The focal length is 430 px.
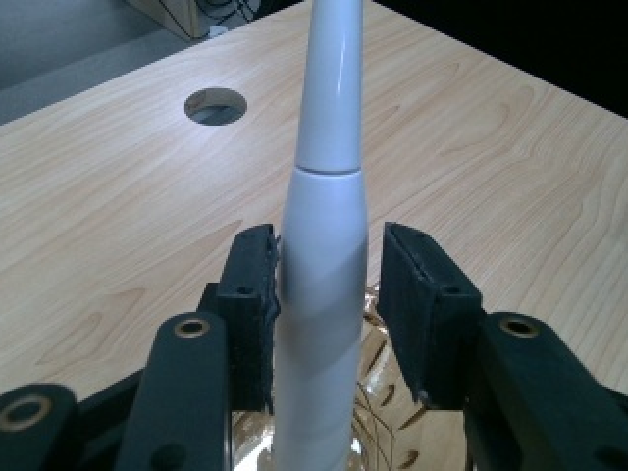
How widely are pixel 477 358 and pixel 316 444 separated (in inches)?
2.39

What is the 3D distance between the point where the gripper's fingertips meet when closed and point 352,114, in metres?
0.041

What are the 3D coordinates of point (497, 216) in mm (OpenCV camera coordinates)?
(121, -12, 290)

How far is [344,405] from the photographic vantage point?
11.4 centimetres

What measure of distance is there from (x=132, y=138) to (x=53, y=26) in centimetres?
155.0

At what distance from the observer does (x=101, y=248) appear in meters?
0.242

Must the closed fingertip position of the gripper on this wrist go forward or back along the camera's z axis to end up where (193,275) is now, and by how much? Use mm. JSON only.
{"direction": "forward", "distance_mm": 124}

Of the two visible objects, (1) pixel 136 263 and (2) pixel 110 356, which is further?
(1) pixel 136 263

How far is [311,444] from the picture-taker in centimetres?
11.6

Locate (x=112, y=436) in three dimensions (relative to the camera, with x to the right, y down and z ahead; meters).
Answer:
(-0.031, 0.031, 0.063)

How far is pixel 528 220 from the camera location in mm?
291

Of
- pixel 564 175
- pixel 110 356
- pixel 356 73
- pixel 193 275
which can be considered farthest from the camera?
pixel 564 175

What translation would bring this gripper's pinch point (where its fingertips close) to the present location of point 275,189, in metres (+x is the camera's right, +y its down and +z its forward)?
(-0.028, -0.038, 0.171)

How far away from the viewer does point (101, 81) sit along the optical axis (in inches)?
50.65

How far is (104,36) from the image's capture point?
143.7 centimetres

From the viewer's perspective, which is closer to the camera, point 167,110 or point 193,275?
point 193,275

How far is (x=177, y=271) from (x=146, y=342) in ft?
0.144

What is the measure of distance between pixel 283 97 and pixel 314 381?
0.286 metres

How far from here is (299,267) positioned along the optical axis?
95mm

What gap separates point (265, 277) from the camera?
8.3cm

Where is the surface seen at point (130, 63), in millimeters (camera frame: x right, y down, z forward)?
(-603, -564, 1353)

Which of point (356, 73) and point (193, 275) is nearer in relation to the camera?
point (356, 73)

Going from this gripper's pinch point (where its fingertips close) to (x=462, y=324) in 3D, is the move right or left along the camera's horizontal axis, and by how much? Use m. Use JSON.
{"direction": "right", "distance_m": 0.024}

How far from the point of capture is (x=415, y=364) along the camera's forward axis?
82 millimetres

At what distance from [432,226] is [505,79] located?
203mm

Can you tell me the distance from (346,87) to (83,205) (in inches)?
9.04

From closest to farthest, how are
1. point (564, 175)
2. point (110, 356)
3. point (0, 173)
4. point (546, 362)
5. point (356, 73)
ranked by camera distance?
point (546, 362) < point (356, 73) < point (110, 356) < point (0, 173) < point (564, 175)
